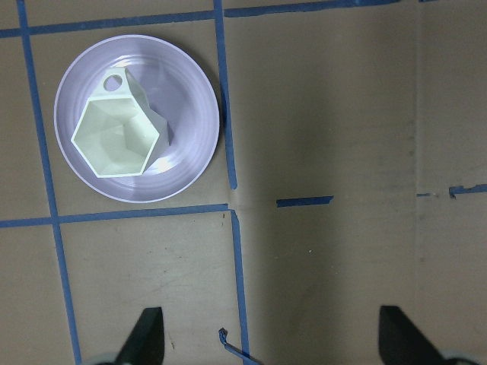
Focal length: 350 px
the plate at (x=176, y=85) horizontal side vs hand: left
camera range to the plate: 44.0 cm
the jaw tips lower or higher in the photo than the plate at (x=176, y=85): lower
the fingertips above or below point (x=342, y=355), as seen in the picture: above
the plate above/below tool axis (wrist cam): 15.0 cm up
